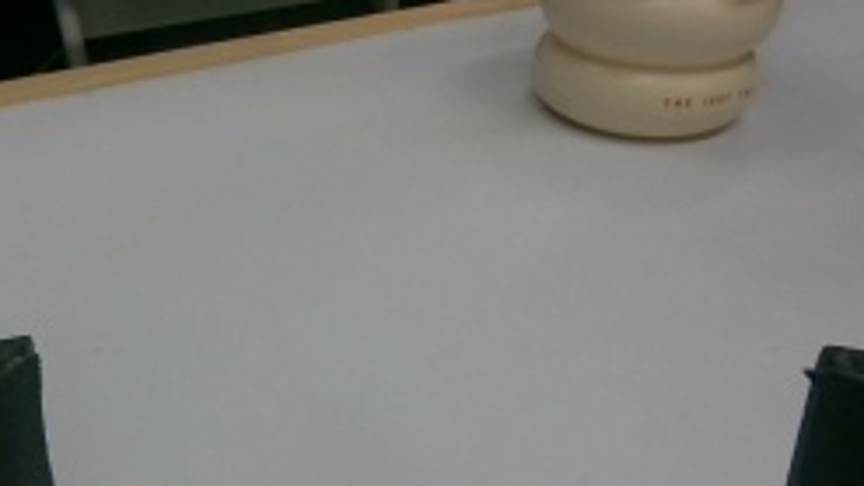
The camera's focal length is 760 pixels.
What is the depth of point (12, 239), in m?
0.290
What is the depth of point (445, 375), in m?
0.226
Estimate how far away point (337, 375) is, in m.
0.227
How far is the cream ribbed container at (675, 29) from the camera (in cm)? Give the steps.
Real size: about 9.1 cm
Edges: (550, 29), (771, 29)
Size in the image = 771 - 550 = 221 px
Distance = focal length * real size / size in the image = 760 * 9.1 / 221 = 31.3 cm
